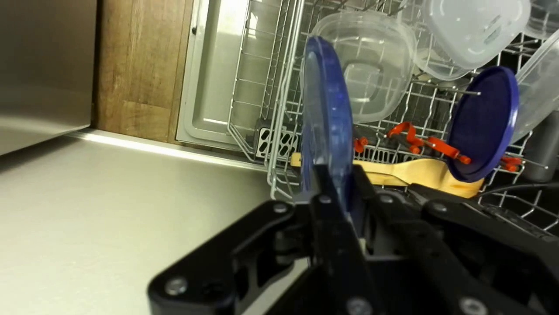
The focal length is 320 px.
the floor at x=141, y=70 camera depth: 39.5 in.
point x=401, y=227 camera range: 4.1 in.
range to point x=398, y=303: 3.2 in.
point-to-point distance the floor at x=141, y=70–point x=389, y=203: 41.0 in.
